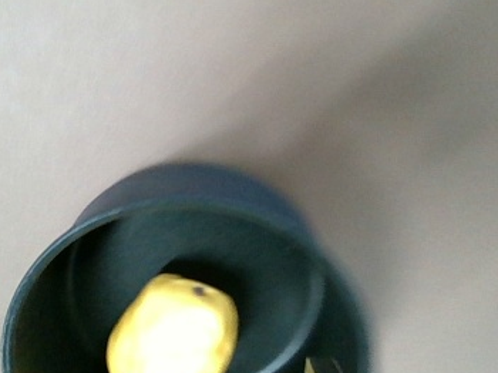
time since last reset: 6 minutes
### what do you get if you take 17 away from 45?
45 minus 17 is 28.

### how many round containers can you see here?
there's just one round container.

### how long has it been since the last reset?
6 minutes

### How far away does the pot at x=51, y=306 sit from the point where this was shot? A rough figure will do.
307mm.

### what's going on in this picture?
a dark blue-green round container sits on a plain greyish surface with a rounded yellow object inside it.

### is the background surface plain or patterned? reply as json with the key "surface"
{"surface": "plain"}

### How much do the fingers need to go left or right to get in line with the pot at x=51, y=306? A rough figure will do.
Left: 62mm.

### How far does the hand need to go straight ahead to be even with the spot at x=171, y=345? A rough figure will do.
106mm.

